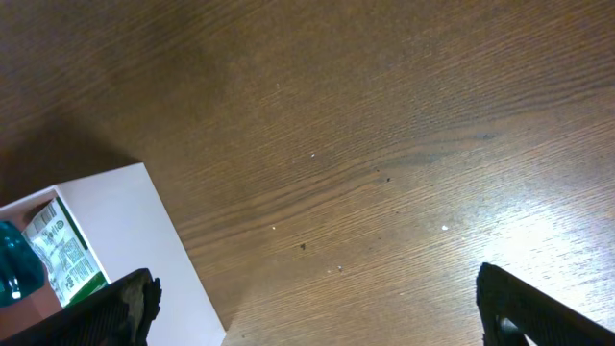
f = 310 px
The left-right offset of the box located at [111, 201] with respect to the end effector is 5.7in left.
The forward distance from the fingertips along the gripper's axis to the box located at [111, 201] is 5.1in.
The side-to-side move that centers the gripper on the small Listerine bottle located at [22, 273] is 10.7in left.
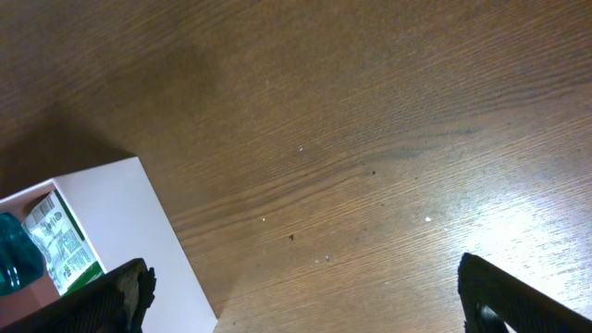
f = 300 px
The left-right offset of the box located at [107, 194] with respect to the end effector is 5.7in left.
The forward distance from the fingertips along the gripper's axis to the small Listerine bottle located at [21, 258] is 6.2in.
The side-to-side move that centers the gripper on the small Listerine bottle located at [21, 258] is 10.7in left.
